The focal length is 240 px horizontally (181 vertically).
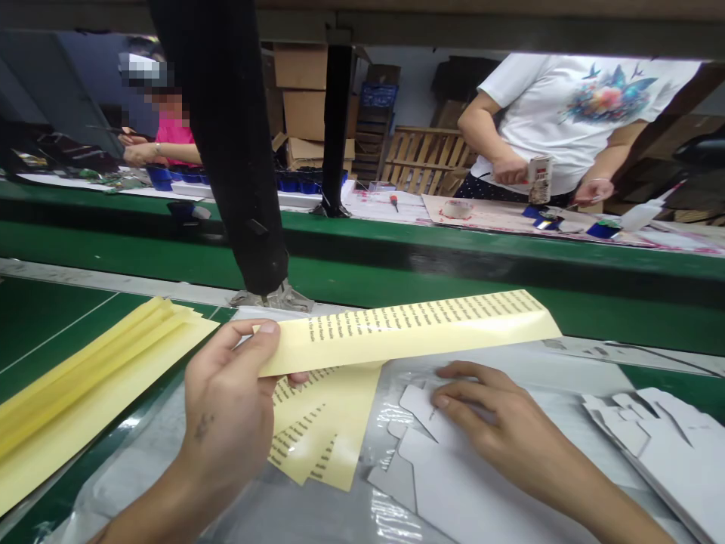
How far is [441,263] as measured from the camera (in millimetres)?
523

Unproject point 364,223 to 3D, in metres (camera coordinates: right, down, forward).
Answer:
(0.003, -0.174, 0.651)

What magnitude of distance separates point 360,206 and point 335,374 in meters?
0.640

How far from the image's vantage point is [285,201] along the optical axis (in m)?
0.666

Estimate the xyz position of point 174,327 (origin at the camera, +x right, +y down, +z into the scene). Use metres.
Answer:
(-0.237, 0.091, 0.276)

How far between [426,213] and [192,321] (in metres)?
0.689

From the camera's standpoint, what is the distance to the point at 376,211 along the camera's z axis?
0.717 m

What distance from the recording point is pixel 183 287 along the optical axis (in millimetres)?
363

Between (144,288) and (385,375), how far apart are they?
0.399 metres

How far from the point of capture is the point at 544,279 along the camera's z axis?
506 millimetres

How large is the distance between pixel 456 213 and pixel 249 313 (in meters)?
0.663

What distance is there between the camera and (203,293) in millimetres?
356

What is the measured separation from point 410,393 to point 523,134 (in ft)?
3.157

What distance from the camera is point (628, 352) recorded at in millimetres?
369

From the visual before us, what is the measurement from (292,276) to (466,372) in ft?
1.032

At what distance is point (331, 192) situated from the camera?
1.968 ft

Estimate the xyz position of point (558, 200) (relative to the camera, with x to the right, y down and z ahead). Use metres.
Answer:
(0.677, -0.331, 0.903)

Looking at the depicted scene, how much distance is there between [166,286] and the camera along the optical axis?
14.20 inches
